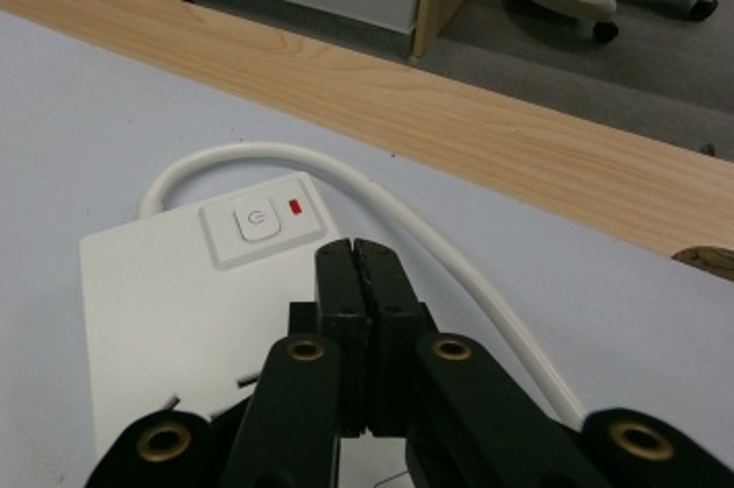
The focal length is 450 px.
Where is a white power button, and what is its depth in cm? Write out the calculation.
Location: (255, 211)
Opposite edges: (239, 225), (274, 213)
Size in pixels = sqrt((274 - 239)^2 + (225 - 213)^2) = 37 px
Real size ≈ 1.3 cm
Distance from the camera = focal length * real size / size in pixels = 450 * 1.3 / 37 = 15.8 cm
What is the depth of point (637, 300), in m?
0.159
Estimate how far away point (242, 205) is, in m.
0.157
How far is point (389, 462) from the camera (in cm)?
10.8
